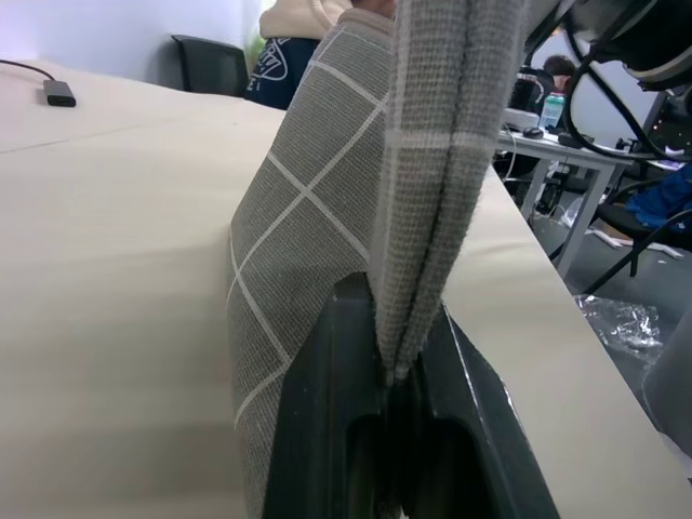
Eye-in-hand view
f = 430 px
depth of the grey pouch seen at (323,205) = 131 mm
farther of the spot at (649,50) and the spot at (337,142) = the spot at (649,50)
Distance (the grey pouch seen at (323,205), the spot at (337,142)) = 21 mm
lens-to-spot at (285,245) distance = 137 mm
